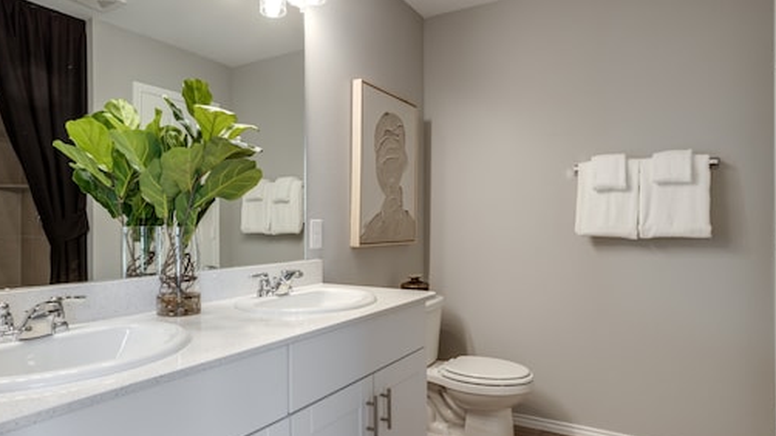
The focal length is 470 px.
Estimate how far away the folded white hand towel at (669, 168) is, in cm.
215.8
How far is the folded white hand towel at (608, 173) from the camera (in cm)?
230.3
